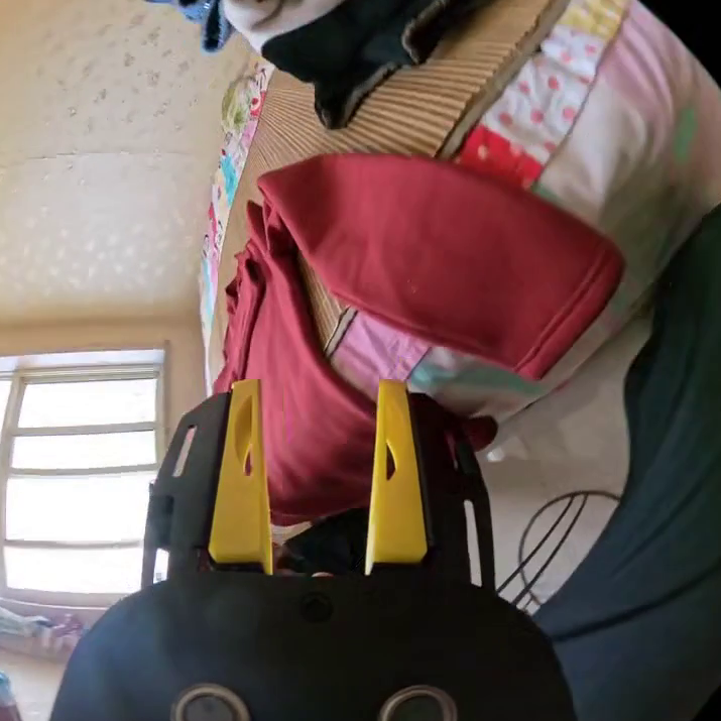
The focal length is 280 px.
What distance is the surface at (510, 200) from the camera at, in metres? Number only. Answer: 0.137
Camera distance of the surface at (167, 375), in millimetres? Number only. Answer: 1753
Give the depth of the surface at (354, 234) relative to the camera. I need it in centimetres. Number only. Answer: 23.8
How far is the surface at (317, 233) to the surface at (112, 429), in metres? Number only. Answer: 2.198
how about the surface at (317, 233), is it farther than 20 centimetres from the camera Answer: yes
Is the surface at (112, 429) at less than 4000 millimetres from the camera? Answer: yes
